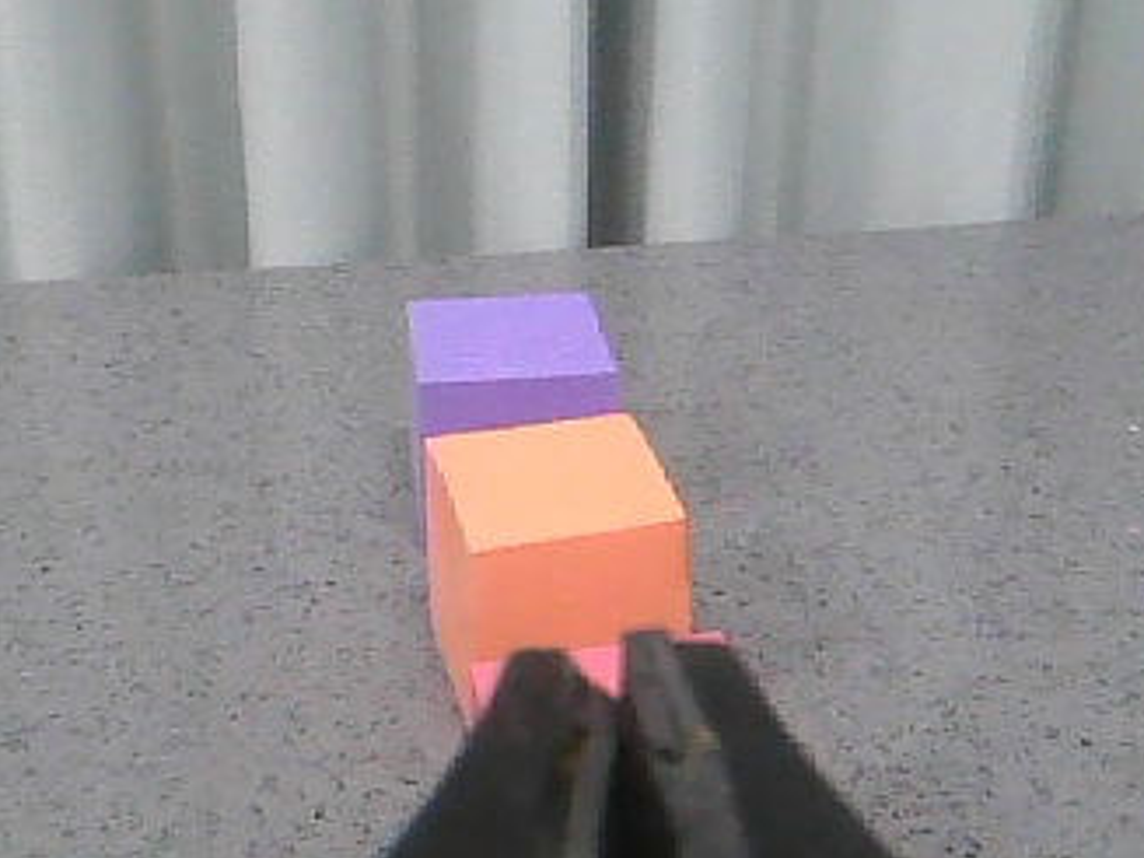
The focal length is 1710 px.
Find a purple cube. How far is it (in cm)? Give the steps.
Location: (519, 358)
Endpoints: (412, 369), (611, 353)
Span in the image = √((611 − 412)² + (369 − 353)²) = 200 px
True span ≈ 6.1 cm
Distance = focal length × true span / span in the image = 1710 × 6.1 / 200 = 52.2 cm
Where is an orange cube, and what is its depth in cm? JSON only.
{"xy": [558, 516], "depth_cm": 43.9}
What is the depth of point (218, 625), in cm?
49.9
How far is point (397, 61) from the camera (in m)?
0.736
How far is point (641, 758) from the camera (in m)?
0.107
